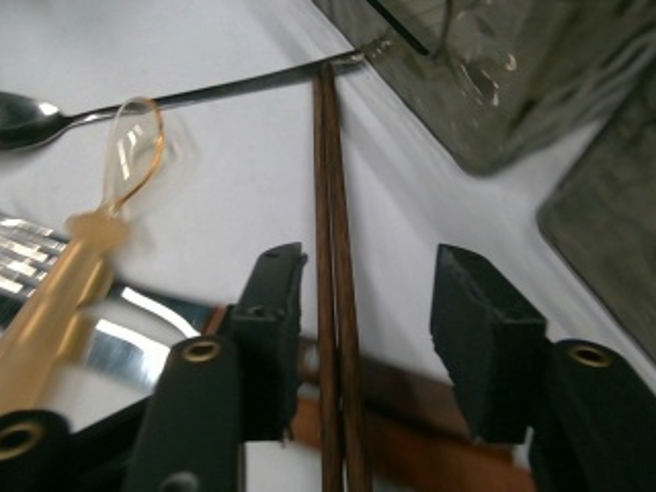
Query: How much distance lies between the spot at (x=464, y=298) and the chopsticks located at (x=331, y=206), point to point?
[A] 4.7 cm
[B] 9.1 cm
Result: [B] 9.1 cm
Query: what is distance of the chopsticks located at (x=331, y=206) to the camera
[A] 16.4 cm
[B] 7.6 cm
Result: [A] 16.4 cm
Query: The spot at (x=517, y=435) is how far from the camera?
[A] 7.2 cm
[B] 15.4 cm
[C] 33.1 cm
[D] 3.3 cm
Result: [A] 7.2 cm
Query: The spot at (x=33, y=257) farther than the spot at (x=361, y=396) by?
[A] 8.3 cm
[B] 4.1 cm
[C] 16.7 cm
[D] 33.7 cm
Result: [B] 4.1 cm
